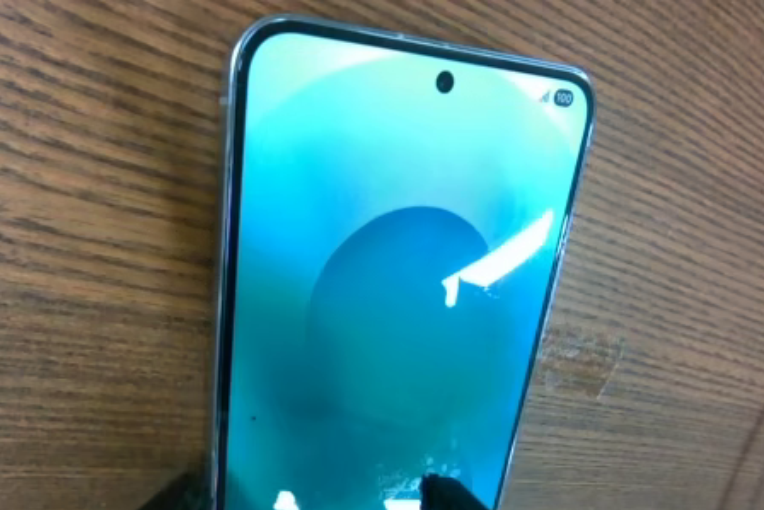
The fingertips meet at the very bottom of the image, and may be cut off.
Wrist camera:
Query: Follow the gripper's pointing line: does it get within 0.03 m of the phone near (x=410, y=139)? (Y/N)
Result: N
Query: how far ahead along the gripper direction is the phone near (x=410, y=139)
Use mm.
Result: 23 mm
